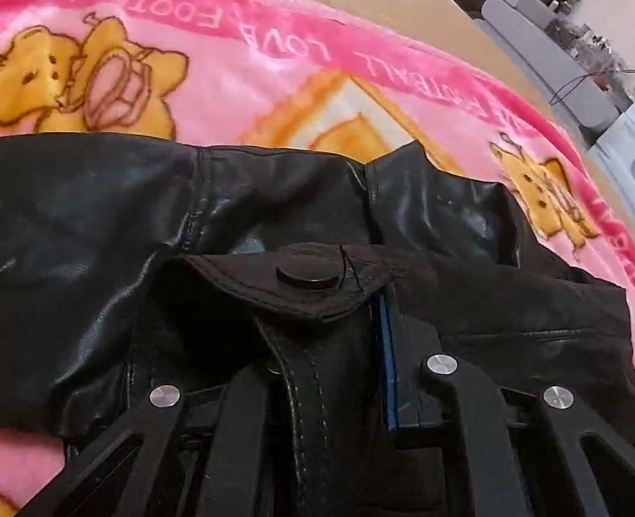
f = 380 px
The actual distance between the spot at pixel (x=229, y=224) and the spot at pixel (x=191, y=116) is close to 12.9 centimeters.
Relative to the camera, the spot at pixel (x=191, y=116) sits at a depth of 27.1 centimeters.
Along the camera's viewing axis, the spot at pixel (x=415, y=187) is 28.3 centimeters out.
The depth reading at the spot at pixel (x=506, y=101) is 58.7 centimeters.
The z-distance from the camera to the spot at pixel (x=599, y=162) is 123.5 centimeters.
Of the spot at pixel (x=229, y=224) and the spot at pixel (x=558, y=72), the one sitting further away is the spot at pixel (x=558, y=72).
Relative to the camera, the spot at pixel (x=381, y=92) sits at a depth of 41.6 centimeters.
